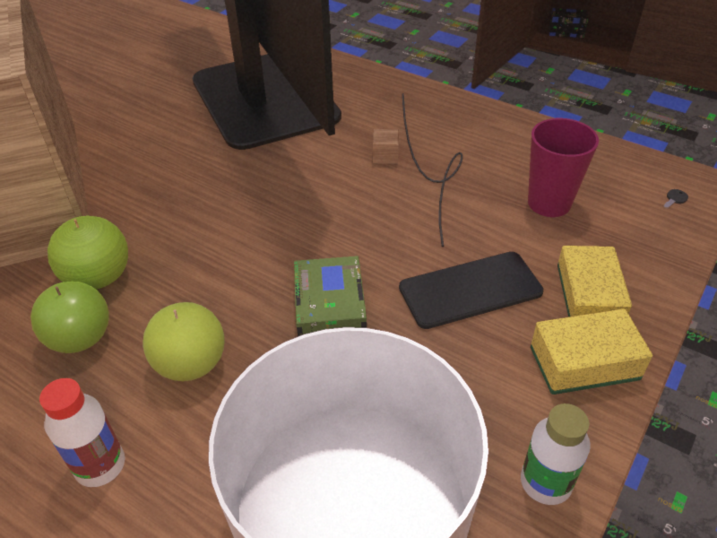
**Question:** I want to know how far the key at pixel (676, 197) is from the phone at pixel (470, 290). In centimetres, please. Tell me briefly.
**Answer:** Looks like 31.1 cm.

**Question:** Which is the more distant of the spot at (5, 264) and the bottle at pixel (81, 433)? Tell me briefly.
**Answer:** Farther: the spot at (5, 264)

**Question:** Tell me the distance from the viewpoint to the key at pixel (676, 197). In centimetres, please. Tell me briefly.
**Answer:** Depth: 85.1 cm.

**Question:** how much farther is the spot at (694, 106) compared to the phone at pixel (470, 290)
In centimetres, please. Answer in a sentence.
**Answer:** It's 151.2 cm farther away.

**Question:** Please tell me the depth of the cup at pixel (558, 169) as seen from the camera. In centimetres, please. Tell me briefly.
**Answer:** Roughly 77.4 cm from the viewpoint.

**Question:** Figure out whether the spot at (98, 518) or the spot at (403, 329) is nearer the camera. Tell me briefly.
**Answer:** Looks like the spot at (98, 518).

**Question:** dist the spot at (403, 329) to the bottle at pixel (81, 433) (centimetres)? Tell me briefly.
**Answer:** Around 32.2 cm.

**Question:** Which is more close to camera, the spot at (440, 230) or the spot at (209, 327)? Tell me briefly.
**Answer:** Should be the spot at (209, 327).

